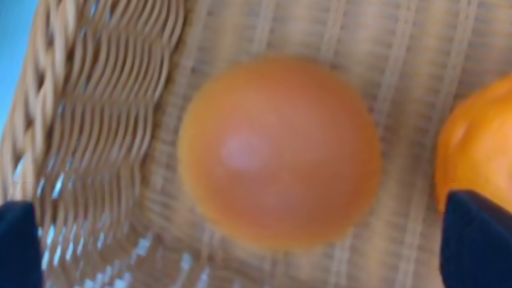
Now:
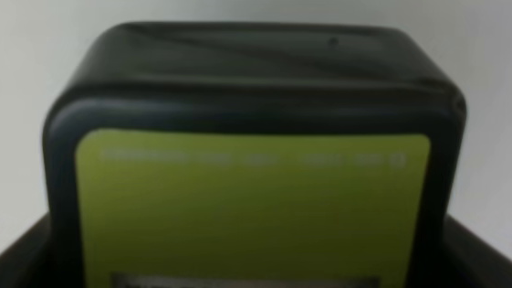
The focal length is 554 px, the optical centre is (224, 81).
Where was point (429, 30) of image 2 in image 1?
out of view
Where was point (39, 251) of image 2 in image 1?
on the gripper
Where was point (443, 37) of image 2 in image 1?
out of view
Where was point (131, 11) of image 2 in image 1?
out of view
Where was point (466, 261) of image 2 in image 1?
on the gripper
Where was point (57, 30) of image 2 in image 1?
out of view
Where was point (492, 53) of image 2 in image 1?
out of view
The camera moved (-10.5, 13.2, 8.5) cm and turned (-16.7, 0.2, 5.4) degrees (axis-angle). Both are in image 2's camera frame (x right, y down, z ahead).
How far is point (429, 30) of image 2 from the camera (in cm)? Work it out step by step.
Same point in image 1: out of view, so can't triangulate
Estimated depth ≈ 18.1 cm
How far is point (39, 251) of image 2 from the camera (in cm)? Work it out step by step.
Same point in image 1: it moves with the camera, so can't triangulate
Estimated depth ≈ 9.4 cm
